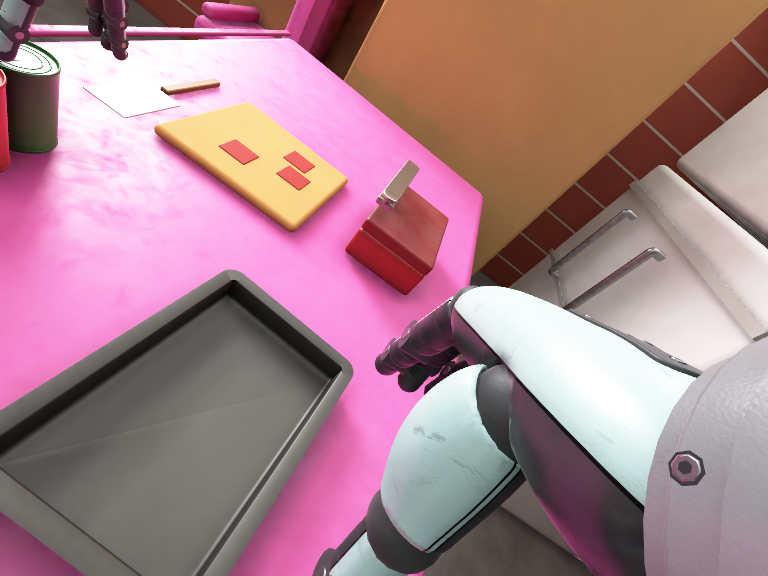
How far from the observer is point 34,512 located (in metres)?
0.243

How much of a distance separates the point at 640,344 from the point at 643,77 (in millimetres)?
1487

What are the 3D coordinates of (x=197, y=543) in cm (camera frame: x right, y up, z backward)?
(-15.0, -20.5, -30.1)

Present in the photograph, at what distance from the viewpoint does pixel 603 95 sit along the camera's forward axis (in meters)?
1.219

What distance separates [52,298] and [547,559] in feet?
6.000

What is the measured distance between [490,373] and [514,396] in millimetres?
12

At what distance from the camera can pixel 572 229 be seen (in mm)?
2439

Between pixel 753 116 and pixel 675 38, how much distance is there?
2.102 ft

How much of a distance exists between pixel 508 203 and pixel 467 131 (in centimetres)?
32.2

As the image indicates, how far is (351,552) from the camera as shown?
0.346 feet

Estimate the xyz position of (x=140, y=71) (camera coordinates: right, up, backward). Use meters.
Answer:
(-0.426, 0.378, -0.656)

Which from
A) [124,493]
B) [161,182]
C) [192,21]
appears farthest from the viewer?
[192,21]

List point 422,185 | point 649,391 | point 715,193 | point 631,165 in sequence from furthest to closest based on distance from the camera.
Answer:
point 631,165
point 715,193
point 422,185
point 649,391

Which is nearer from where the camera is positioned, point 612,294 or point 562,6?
point 562,6

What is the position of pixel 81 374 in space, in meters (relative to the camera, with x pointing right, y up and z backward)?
(-0.244, -0.070, -0.303)

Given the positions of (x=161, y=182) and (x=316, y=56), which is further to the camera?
(x=316, y=56)

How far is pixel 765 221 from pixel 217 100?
1501 mm

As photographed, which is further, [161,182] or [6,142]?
[161,182]

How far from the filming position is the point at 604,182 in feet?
7.351

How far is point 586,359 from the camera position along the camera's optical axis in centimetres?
7.1

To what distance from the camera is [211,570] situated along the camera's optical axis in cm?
27.3

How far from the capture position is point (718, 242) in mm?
1143

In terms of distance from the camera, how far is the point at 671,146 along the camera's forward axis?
205.5cm
